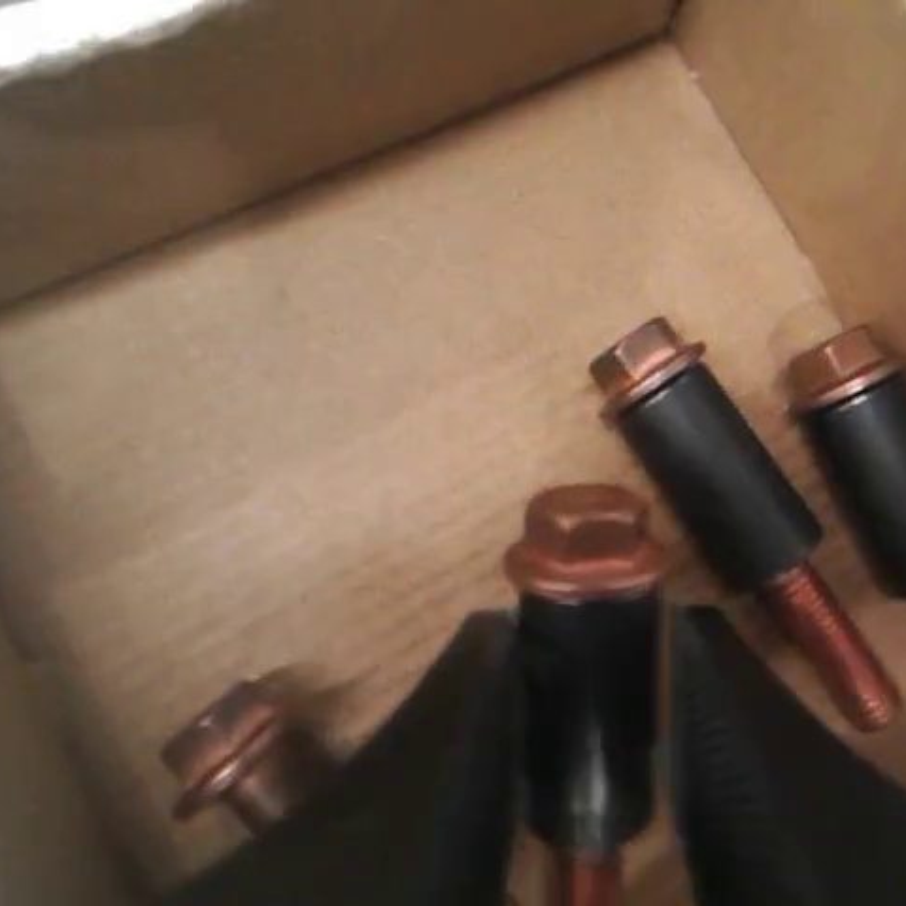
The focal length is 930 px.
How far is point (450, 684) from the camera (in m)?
0.094
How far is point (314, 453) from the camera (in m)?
0.150
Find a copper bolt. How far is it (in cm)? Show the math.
Location: (801, 599)
Edges: (783, 574), (887, 724)
Apparent span = √((887 − 783)² + (724 − 574)²) = 183 px
Actual span ≈ 3.0 cm
Distance from the camera = focal length × actual span ÷ apparent span = 930 × 3.0 ÷ 183 = 15.2 cm
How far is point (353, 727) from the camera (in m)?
0.145
